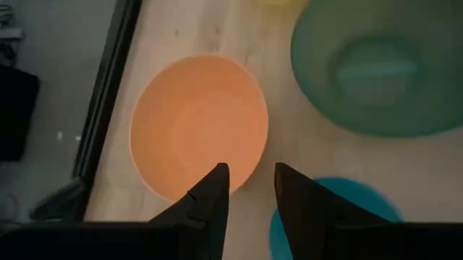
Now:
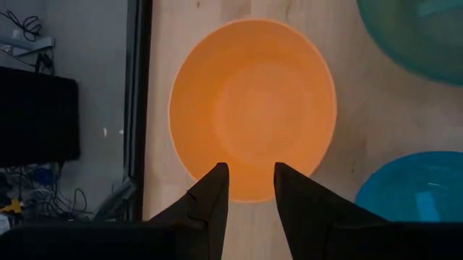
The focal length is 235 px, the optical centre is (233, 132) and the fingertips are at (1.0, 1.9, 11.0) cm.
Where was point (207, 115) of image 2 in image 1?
[167, 130]
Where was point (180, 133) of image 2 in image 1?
[139, 140]
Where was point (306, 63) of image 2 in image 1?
[253, 100]
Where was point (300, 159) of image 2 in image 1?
[234, 175]
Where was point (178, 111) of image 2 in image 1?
[140, 121]
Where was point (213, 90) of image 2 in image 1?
[175, 109]
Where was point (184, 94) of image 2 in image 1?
[148, 107]
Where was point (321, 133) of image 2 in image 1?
[253, 156]
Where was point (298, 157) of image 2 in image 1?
[234, 173]
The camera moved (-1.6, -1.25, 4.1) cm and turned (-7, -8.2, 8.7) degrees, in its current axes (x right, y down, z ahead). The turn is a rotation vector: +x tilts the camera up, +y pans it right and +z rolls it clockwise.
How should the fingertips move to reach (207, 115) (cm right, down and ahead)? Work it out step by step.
Same point in image 1: (167, 130)
Lens distortion: small
With the camera's turn undone = (167, 130) rotated by (7, 8.2, -8.7) degrees = (200, 109)
Disparity in x = 200 - 207 = -7 px, too small to triangulate
Depth ≈ 28.7 cm
Right of the camera = (x - centre x) * depth / focal length = (207 - 233) * 28.7 / 235 = -3.2 cm
Down from the camera = (y - centre y) * depth / focal length = (115 - 132) * 28.7 / 235 = -2.1 cm
Offset = (right, down, depth) - fingertips = (-3.2, -2.1, 28.7) - (1.0, 1.9, 11.0) = (-4.2, -4.0, 17.7) cm
Would closing now pinch that exact spot? no
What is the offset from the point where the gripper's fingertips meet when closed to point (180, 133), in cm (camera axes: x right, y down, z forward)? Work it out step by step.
Same point in image 1: (139, 140)
Lens distortion: small
With the camera's turn undone = (139, 140) rotated by (7, 8.2, -8.7) degrees = (176, 123)
Disparity in y = 123 - 133 = -10 px
Pixels from centre = 123 - 132 = -9 px
Depth = (focal length * move down - pixels from centre * move ahead) / disparity = (235 * (-1.25) - (-9) * 4.1) / (-10) = (-293.75 - (-36.9)) / (-10) = -256.85 / (-10) = 25.7 cm
Right of the camera = (x - centre x) * depth / focal length = (180 - 233) * 25.7 / 235 = -5.8 cm
Down from the camera = (y - centre y) * depth / focal length = (133 - 132) * 25.7 / 235 = 0.1 cm
Offset = (right, down, depth) - fingertips = (-5.8, 0.1, 25.7) - (1.0, 1.9, 11.0) = (-6.8, -1.8, 14.7) cm
Would closing now pinch that exact spot? no
